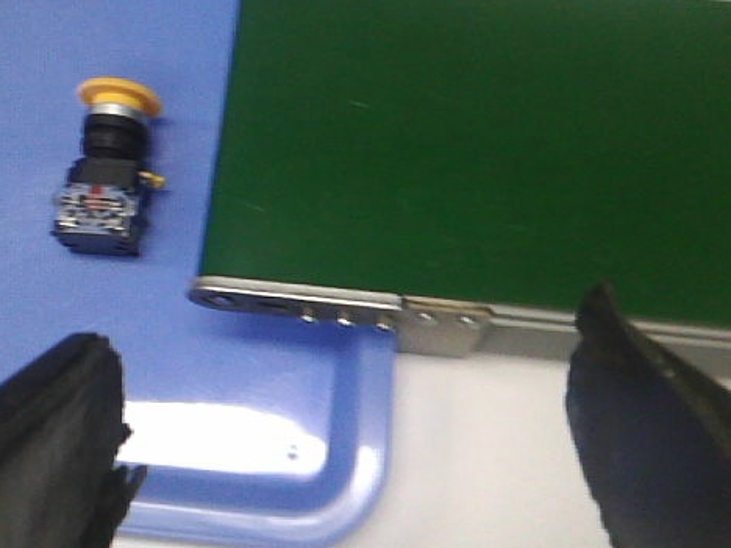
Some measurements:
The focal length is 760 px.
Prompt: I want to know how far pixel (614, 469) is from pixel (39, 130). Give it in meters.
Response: About 0.341 meters.

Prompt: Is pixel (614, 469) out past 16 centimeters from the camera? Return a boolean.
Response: False

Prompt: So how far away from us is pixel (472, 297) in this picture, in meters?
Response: About 0.285 meters.

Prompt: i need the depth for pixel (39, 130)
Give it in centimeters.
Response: About 37.1 centimeters.

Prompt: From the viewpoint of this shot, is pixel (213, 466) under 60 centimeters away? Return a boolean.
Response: True

